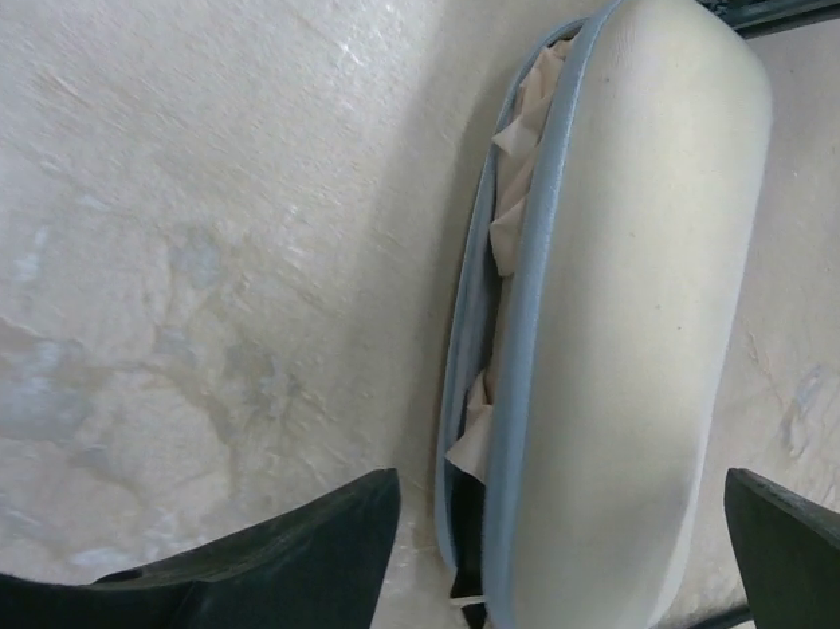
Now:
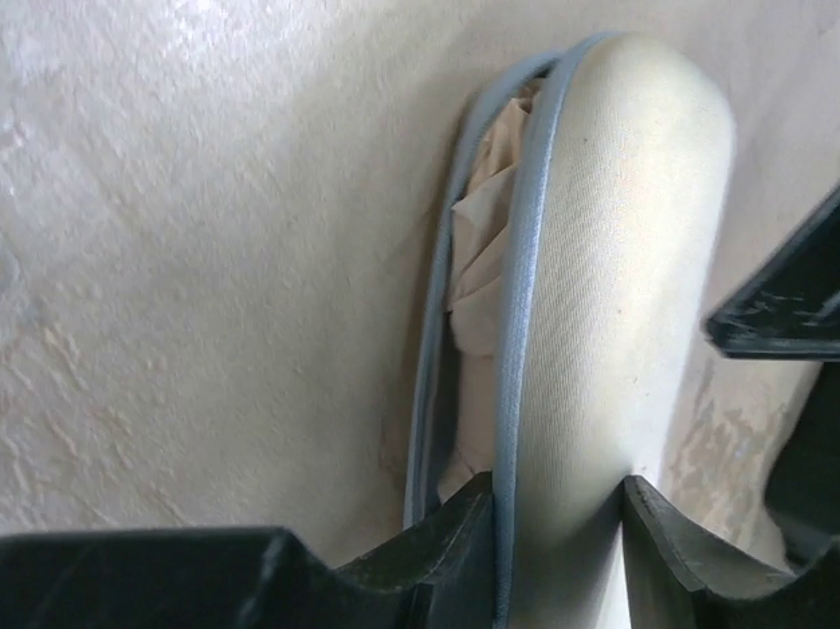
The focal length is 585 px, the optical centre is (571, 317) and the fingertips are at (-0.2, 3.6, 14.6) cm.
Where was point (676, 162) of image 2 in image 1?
[703, 103]
